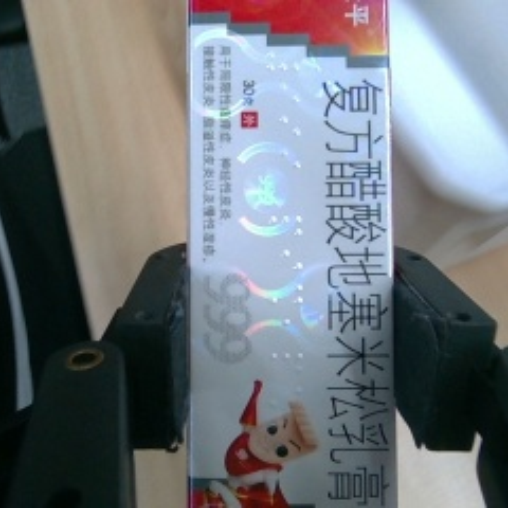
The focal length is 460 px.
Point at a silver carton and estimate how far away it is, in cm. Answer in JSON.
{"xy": [288, 212], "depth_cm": 9.0}
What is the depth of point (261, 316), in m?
0.09
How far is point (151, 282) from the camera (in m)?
0.09
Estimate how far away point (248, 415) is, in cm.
8.6
